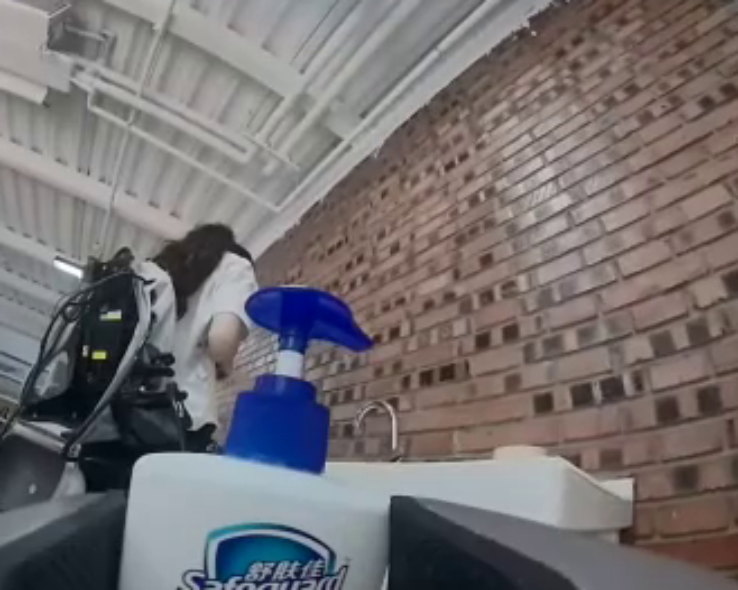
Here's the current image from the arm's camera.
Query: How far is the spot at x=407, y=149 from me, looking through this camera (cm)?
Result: It's 151.5 centimeters away.
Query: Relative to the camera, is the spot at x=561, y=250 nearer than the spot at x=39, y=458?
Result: no
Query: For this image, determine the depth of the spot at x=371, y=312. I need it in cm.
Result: Looks like 120.9 centimeters.
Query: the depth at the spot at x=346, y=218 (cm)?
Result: Estimated at 166.0 centimeters.
